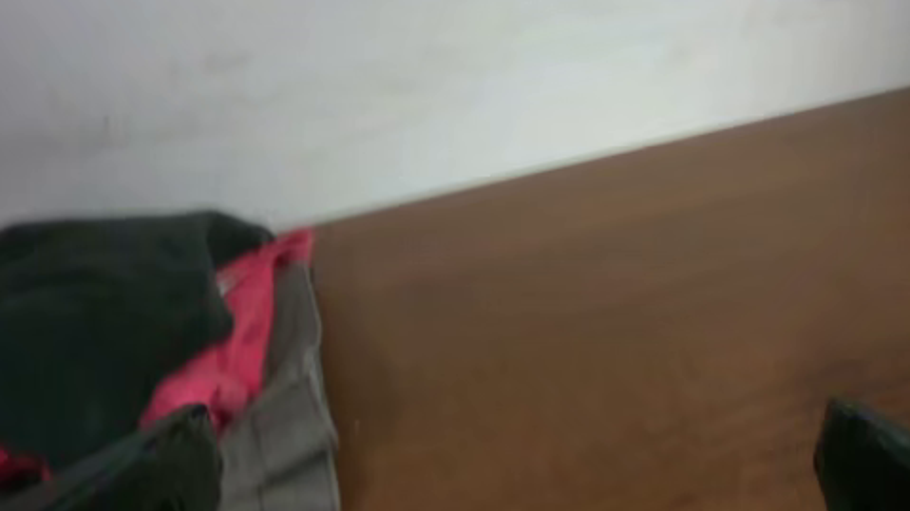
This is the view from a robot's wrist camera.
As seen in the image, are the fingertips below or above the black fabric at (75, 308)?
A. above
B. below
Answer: B. below
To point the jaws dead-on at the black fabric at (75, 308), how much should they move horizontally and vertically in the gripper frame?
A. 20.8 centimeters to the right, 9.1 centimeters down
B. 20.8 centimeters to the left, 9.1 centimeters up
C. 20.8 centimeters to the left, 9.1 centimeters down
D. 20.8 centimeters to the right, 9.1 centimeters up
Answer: C. 20.8 centimeters to the left, 9.1 centimeters down
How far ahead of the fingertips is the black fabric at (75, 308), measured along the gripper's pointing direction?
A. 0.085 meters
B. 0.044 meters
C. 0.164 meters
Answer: C. 0.164 meters
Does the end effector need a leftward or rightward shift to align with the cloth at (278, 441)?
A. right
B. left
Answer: B. left
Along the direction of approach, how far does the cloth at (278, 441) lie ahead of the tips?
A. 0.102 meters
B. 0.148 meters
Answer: B. 0.148 meters
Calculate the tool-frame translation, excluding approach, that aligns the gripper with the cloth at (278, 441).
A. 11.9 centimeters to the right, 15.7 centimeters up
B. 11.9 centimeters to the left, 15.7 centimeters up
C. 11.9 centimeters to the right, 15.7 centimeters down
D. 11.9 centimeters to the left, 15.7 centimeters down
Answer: D. 11.9 centimeters to the left, 15.7 centimeters down
